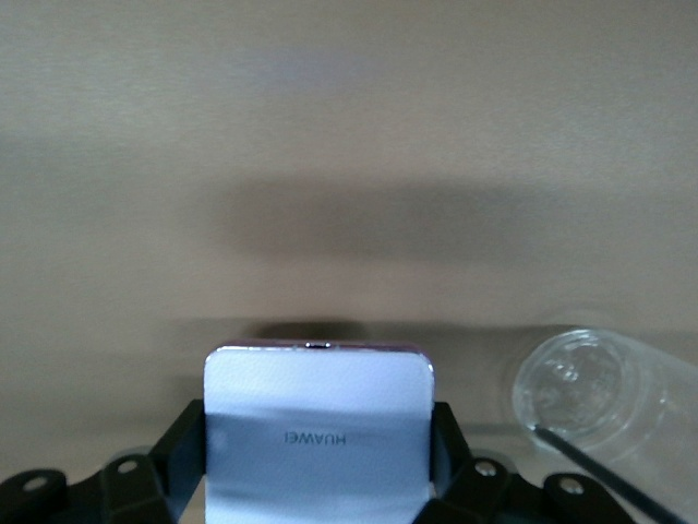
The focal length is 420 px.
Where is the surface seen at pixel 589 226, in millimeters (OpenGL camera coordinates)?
(99, 15, -174)

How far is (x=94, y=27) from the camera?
13.6cm

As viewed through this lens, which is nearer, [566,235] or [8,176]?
[8,176]

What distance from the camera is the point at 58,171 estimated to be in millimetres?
145

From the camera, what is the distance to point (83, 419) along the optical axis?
16.8 cm

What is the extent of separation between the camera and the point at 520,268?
17.5cm

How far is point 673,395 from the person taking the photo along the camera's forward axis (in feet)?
0.658

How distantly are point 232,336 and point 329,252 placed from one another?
5.1cm

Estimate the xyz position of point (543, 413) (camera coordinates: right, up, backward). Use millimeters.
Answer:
(89, -69, -194)

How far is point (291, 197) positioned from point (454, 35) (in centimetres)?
8.2

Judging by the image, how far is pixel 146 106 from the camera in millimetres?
144

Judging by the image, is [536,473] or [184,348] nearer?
[184,348]

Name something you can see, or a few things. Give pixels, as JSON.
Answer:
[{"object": "clear cup", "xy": [596, 394]}]

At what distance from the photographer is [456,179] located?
0.163 m

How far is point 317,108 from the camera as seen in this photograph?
0.150 metres

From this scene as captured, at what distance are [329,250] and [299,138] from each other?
0.043 m

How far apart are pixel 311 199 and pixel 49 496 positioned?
113mm

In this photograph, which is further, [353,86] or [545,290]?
[545,290]
